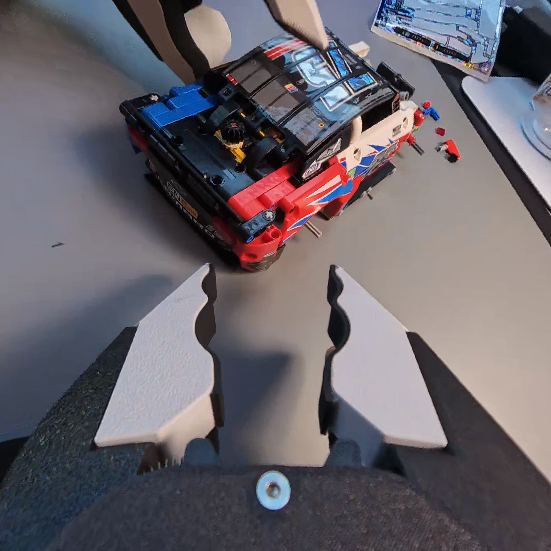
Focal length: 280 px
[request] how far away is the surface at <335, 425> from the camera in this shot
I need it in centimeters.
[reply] Roughly 7.3 cm from the viewpoint.
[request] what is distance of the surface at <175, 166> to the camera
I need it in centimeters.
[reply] Looks like 15.7 cm.
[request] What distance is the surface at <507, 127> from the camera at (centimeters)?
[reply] The camera is 34.6 cm from the surface at <507, 127>.
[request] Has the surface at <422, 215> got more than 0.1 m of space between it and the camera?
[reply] Yes.
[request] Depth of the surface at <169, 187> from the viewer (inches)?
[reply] Estimated at 7.0 in.
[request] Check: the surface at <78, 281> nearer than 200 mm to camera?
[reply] Yes.
